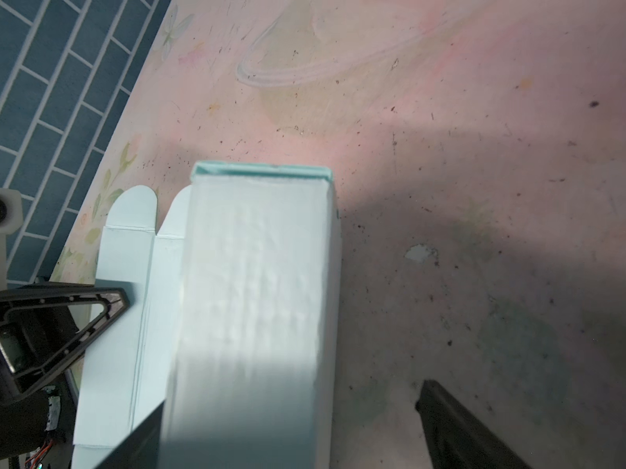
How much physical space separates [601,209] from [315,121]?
0.605 feet

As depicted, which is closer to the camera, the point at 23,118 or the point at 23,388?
the point at 23,388

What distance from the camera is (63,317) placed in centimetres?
19.0

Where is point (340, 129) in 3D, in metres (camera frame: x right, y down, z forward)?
(0.022, -0.078, 0.216)

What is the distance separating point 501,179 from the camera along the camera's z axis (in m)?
0.15

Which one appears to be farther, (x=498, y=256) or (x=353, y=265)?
(x=353, y=265)

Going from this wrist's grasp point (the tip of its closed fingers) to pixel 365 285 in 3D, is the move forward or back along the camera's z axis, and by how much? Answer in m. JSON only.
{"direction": "forward", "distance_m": 0.079}

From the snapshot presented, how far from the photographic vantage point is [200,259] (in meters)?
0.06

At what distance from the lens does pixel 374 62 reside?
8.54 inches

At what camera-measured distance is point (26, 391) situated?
0.16 metres

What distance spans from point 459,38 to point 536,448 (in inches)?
8.70

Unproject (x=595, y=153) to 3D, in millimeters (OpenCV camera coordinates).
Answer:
(135, -37, 134)

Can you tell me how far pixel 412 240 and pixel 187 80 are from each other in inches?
15.20

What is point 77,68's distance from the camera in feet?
1.55

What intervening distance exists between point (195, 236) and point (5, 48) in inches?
24.59

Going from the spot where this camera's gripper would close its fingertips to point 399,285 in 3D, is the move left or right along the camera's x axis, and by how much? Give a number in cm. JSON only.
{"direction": "right", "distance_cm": 5.6}

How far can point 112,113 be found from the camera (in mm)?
528

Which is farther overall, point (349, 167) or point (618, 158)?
point (349, 167)

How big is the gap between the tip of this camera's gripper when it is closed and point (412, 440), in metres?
0.09

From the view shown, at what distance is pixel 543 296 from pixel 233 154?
0.875 ft

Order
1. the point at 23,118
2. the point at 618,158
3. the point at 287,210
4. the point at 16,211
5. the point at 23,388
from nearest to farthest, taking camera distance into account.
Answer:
the point at 287,210
the point at 618,158
the point at 23,388
the point at 16,211
the point at 23,118

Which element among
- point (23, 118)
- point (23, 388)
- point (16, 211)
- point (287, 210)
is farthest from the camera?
point (23, 118)

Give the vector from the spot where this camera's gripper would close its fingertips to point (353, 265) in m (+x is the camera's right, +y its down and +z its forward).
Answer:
(0.031, -0.034, 0.087)

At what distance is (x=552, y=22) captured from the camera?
0.16 meters

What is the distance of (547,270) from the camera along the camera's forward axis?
130mm

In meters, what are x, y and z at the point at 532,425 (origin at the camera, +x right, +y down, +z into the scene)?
(0.097, 0.079, 0.117)

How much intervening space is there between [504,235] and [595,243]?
3.3 centimetres
